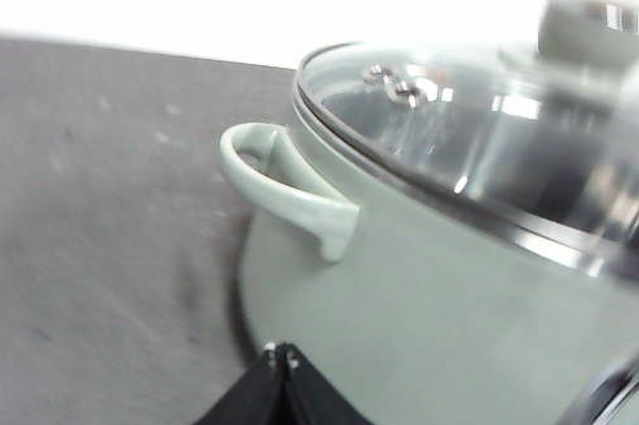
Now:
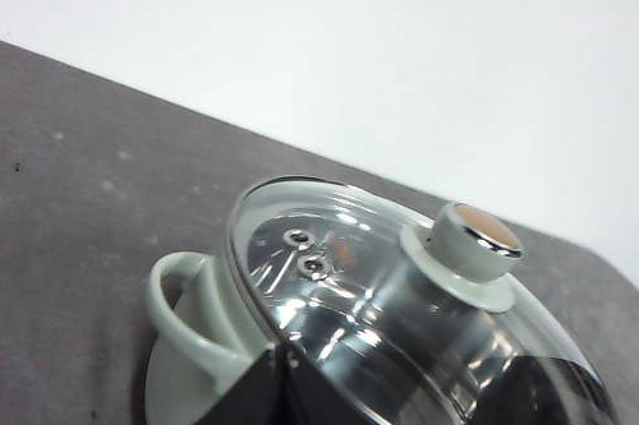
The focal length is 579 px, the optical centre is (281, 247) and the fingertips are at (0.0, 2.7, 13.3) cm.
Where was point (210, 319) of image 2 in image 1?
[299, 178]
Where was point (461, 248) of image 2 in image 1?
[583, 35]
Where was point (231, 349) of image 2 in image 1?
[334, 199]
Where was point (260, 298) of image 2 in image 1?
[351, 135]
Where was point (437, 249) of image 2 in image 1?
[552, 48]
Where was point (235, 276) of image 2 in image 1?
[316, 125]
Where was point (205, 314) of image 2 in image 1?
[292, 175]
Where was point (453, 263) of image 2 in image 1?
[576, 57]
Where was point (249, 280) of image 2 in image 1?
[334, 121]
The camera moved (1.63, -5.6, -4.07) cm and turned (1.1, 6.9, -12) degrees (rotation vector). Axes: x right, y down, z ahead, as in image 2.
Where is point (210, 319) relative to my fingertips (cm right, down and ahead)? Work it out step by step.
In image 1: (299, 178)
Lens distortion: small
With the camera's turn undone = (299, 178) rotated by (-1.1, -6.9, 12) degrees = (243, 187)
Parallax in y = 187 - 319 = -132 px
Pixels from centre = 187 - 247 = -60 px
Depth = (focal length · move down - pixels from centre · move ahead) / parallax = (579 · (-5.6) - (-60) · (-4.07)) / (-132) = (-3242.4 - 244.2) / (-132) = -3486.6 / (-132) = 26.4 cm
Right of the camera = (x - centre x) · depth / focal length = (210 - 281) · 26.4 / 579 = -3.2 cm
Down from the camera = (y - centre y) · depth / focal length = (319 - 247) · 26.4 / 579 = 3.3 cm
From the fingertips = (right, down, depth) - fingertips = (-3.2, 3.3, 26.4) - (0.0, 2.7, 13.3) = (-3.2, 0.6, 13.1) cm
Is that point where the fingertips would close? no
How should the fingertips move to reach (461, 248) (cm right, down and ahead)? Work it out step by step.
In image 1: (583, 35)
Lens distortion: small
With the camera's turn undone = (583, 35) rotated by (-1.1, -6.9, 12) degrees = (531, 115)
Parallax in y = 115 - 248 = -133 px
Pixels from centre = 115 - 247 = -132 px
Depth = (focal length · move down - pixels from centre · move ahead) / parallax = (579 · (-5.6) - (-132) · (-4.07)) / (-133) = (-3242.4 - 537.24) / (-133) = -3779.64 / (-133) = 28.4 cm
Right of the camera = (x - centre x) · depth / focal length = (461 - 281) · 28.4 / 579 = 8.8 cm
Down from the camera = (y - centre y) · depth / focal length = (248 - 247) · 28.4 / 579 = 0.0 cm
From the fingertips = (right, down, depth) - fingertips = (8.8, 0.0, 28.4) - (0.0, 2.7, 13.3) = (8.8, -2.7, 15.1) cm
Is that point where the fingertips would close? no
